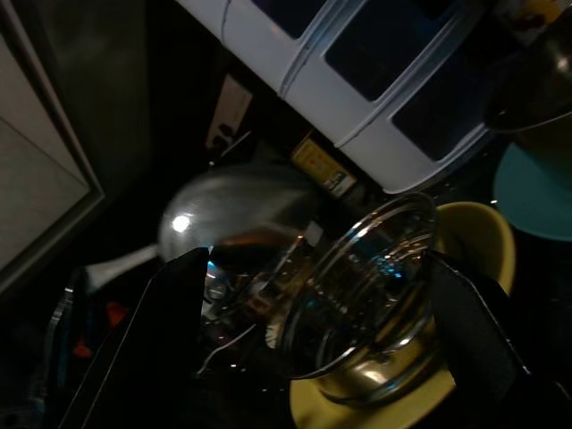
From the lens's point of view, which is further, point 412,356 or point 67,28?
point 67,28

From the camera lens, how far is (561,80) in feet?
0.774

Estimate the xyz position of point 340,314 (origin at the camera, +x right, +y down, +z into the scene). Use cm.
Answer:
(4.7, 9.4, 31.8)

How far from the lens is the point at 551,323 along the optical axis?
18.2 cm

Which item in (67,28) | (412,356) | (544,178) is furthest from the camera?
(67,28)

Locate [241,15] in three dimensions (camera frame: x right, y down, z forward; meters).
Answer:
(-0.051, -0.222, 0.414)

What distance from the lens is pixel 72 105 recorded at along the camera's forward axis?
0.834 metres

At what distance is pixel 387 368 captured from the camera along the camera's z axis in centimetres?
20.9

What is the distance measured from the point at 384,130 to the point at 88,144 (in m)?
0.899

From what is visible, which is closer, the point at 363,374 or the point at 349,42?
the point at 363,374

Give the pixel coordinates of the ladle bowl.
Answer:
(236, 210)

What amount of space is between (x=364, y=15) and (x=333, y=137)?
149 millimetres

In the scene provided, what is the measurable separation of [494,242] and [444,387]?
0.103 metres

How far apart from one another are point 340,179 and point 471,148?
1.305ft

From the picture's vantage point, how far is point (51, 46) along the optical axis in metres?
0.645

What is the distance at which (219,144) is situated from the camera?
1047 mm

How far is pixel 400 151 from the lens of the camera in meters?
0.419

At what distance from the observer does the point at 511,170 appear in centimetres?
27.4
